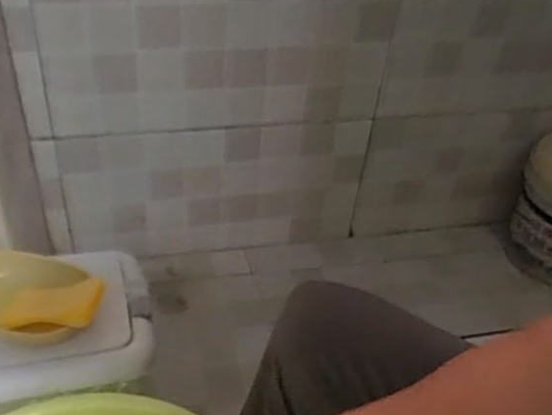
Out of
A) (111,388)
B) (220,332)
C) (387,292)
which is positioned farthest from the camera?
(387,292)

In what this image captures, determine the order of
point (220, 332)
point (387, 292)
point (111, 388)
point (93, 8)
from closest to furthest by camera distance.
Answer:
point (111, 388), point (93, 8), point (220, 332), point (387, 292)

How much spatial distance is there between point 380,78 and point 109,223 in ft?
1.913

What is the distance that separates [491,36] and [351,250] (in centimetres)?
51.8

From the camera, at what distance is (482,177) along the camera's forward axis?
1.324 metres

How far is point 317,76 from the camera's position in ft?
3.623

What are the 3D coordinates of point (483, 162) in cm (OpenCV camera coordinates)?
(44.1, -9.3, 130.9)

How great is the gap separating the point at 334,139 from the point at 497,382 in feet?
2.830

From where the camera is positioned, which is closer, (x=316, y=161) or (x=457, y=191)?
(x=316, y=161)

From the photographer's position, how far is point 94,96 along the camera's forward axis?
3.382ft

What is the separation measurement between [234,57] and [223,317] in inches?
18.81

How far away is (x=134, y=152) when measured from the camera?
1.116 meters

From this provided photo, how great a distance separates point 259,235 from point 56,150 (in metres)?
0.446

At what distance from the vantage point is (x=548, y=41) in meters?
1.148

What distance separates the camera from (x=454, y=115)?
4.008 ft

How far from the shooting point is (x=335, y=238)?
134.6 cm

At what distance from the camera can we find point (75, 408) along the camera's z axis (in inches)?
22.98

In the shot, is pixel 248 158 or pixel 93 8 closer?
pixel 93 8

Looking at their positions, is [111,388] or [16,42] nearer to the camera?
[111,388]

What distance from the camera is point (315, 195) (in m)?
1.274

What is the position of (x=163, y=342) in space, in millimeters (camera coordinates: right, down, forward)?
(-209, 250, 1089)

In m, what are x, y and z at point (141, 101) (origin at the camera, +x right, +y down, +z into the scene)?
(-0.232, -0.180, 1.048)

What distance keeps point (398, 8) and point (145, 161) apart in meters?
0.517
